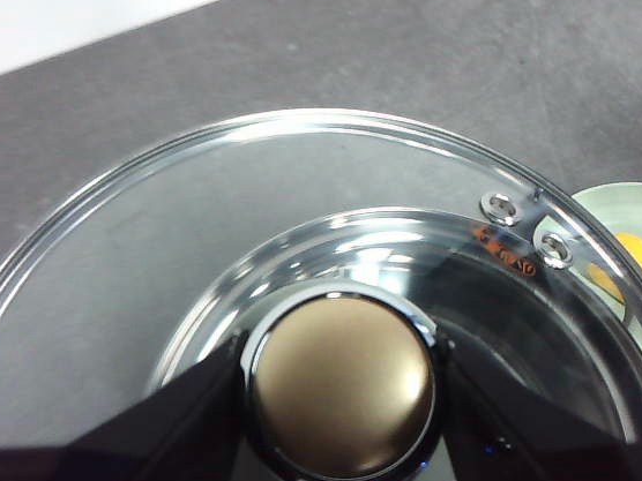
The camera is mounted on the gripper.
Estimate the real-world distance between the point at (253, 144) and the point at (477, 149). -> 8.1cm
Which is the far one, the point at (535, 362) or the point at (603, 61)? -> the point at (603, 61)
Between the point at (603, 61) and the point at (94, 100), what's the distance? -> 54.9cm
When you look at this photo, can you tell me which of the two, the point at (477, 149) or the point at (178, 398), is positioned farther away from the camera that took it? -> the point at (477, 149)
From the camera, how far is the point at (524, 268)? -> 16.9cm
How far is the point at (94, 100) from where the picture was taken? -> 56.9cm
